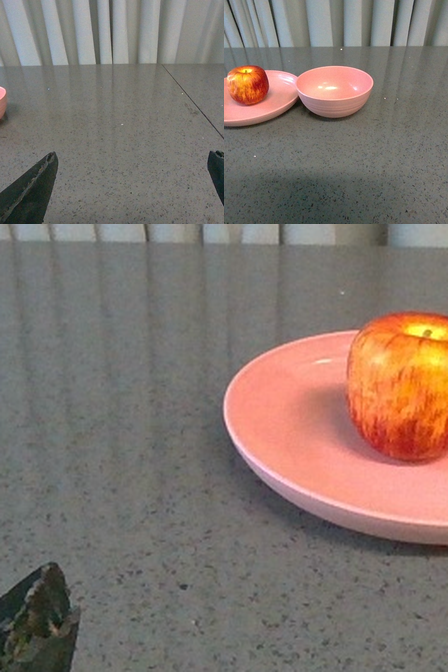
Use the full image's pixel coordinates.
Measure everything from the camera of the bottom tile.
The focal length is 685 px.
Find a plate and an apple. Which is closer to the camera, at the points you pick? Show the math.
Plate: at (301, 419), depth ≈ 36.9 cm
Apple: at (419, 387), depth ≈ 30.2 cm
Compare the depths: 30.2 < 36.9
Answer: apple
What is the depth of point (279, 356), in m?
0.395
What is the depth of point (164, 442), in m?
0.361
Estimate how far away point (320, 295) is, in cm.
58.1
